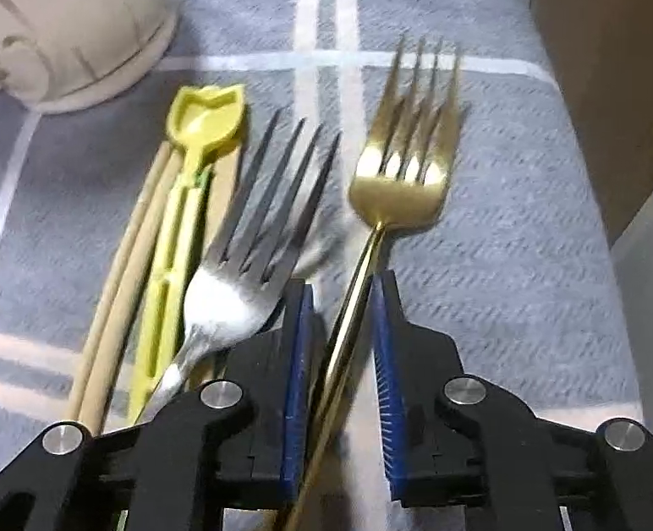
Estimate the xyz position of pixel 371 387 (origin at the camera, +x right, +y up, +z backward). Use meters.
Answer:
(0.011, -0.030, -0.123)

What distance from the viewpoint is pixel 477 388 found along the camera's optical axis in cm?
8.2

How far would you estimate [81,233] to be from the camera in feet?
0.50

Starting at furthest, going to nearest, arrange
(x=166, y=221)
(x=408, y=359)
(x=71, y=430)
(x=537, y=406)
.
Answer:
(x=166, y=221), (x=537, y=406), (x=408, y=359), (x=71, y=430)

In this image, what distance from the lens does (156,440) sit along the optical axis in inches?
2.88

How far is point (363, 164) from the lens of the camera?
0.14m

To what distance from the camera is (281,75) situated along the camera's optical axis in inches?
6.59

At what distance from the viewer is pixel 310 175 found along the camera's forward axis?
150 millimetres

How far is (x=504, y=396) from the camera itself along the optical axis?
0.08 m

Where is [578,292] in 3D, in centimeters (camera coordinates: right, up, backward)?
(6.5, -0.9, -12.5)

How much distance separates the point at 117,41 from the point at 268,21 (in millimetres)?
58

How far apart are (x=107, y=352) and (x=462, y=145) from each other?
0.12 metres

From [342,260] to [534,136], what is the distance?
70 mm

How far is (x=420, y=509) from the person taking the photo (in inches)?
4.32

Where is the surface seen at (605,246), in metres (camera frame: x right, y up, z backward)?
(0.079, 0.003, -0.134)

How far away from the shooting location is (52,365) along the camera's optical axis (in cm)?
13.5

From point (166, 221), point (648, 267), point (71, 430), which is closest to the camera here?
point (71, 430)

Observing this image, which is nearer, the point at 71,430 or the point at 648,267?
the point at 71,430

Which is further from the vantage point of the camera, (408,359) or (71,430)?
(408,359)

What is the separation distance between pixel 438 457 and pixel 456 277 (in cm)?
6.6

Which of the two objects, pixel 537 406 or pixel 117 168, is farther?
pixel 117 168

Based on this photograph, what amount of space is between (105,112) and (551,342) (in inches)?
6.47

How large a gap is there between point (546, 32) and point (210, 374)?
23.10 inches
